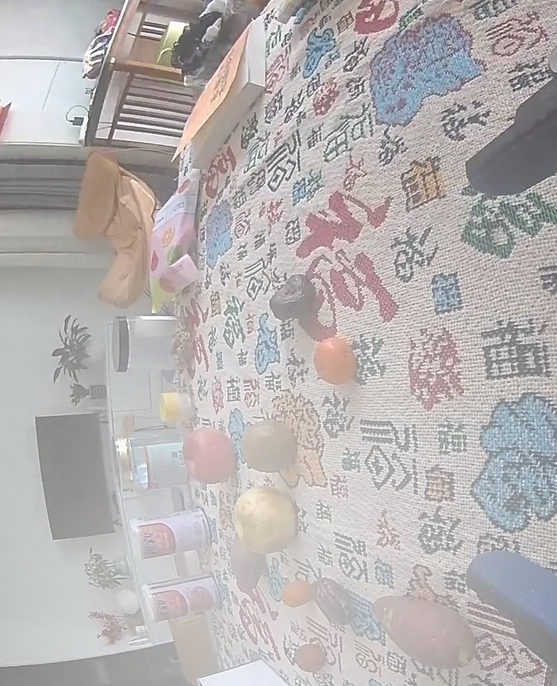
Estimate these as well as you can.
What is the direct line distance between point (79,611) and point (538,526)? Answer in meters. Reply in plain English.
approx 3.33 meters
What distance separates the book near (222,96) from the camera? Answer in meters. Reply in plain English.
0.47 meters or so.
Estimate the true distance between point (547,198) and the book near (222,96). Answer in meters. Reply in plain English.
About 0.43 meters, straight-line.
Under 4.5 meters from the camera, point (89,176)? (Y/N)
Y.
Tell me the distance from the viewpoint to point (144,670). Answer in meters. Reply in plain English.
That's 2.41 meters.
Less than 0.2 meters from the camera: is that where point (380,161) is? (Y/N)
N.
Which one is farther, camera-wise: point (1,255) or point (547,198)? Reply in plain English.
It's point (1,255).
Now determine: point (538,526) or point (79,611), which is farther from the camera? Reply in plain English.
It would be point (79,611).
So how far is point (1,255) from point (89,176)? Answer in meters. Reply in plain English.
About 0.89 meters, straight-line.
